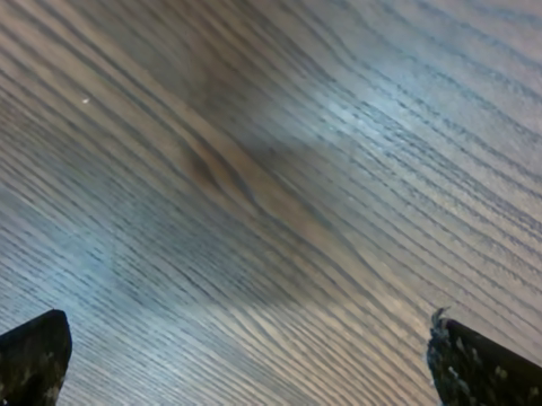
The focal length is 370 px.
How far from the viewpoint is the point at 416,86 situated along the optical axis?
0.447 ft

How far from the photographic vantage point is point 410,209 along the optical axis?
0.496 ft

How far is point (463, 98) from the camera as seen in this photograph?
139 millimetres

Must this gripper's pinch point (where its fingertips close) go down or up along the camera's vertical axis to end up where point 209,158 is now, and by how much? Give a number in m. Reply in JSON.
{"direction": "up", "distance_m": 0.051}

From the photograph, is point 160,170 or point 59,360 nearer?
point 59,360

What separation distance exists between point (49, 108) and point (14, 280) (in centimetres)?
7.5

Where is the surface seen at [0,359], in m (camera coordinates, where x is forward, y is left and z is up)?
(0.066, 0.051, -0.030)

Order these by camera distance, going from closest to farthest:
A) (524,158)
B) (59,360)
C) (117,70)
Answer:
(59,360) → (117,70) → (524,158)

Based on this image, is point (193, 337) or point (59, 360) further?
point (193, 337)

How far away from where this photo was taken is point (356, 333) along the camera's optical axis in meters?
0.17

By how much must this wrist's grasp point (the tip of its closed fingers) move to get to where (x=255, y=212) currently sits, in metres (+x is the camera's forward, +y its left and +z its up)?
(0.052, 0.001, 0.030)

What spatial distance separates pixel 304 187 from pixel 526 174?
89mm

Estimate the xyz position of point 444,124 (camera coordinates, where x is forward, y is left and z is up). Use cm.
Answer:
(14.1, -6.5, 3.0)

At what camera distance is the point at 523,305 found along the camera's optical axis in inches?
6.68

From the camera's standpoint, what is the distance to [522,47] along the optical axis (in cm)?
13.5

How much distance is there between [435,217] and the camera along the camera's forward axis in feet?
0.50

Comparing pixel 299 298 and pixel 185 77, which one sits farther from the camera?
pixel 299 298

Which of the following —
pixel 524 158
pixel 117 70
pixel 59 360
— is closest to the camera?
pixel 59 360

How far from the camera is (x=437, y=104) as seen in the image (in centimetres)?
13.9

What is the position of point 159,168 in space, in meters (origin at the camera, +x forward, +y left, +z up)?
(0.139, 0.043, 0.013)

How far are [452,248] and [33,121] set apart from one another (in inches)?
6.82

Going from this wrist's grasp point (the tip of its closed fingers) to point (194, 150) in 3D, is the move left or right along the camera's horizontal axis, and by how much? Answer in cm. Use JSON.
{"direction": "left", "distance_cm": 2.3}

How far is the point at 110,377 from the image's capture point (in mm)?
167

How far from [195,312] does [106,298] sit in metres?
0.04

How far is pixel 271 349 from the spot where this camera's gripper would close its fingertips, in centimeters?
8.0

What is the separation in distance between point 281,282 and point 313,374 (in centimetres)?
5.2

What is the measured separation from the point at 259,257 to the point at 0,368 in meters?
0.10
